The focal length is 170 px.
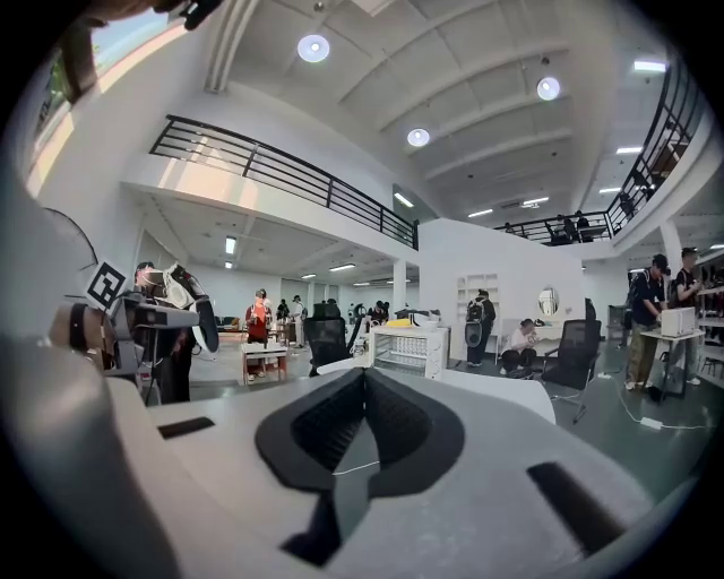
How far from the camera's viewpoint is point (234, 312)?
573.0 centimetres

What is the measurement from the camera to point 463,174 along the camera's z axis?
513.4 cm

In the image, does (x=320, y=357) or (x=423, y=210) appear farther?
(x=423, y=210)

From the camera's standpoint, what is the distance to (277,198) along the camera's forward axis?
2.303 m

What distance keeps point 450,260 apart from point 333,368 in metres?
4.158

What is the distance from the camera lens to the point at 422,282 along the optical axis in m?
4.710

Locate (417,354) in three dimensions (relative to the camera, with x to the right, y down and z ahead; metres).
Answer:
(0.377, 0.476, 1.077)

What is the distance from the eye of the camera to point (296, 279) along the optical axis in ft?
20.754

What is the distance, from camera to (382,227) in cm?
420.1

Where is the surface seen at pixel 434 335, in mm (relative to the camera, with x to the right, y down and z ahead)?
(370, 260, 811)

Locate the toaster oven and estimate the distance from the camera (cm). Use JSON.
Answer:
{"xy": [408, 348], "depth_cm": 112.7}

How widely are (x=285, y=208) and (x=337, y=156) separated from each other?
2.237 m

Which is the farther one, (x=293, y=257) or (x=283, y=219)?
(x=293, y=257)

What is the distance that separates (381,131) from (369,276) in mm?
4882

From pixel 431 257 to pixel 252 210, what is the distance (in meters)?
4.344

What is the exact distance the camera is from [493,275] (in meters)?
3.284

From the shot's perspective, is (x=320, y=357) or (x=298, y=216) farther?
(x=298, y=216)

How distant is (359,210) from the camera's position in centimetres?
378.4
